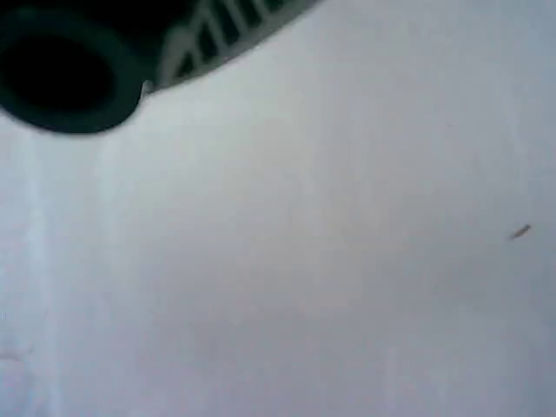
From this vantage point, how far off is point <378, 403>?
9.0 inches
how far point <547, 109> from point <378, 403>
7.3 inches
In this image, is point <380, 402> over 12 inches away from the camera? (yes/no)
no
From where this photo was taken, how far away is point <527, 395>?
8.6 inches
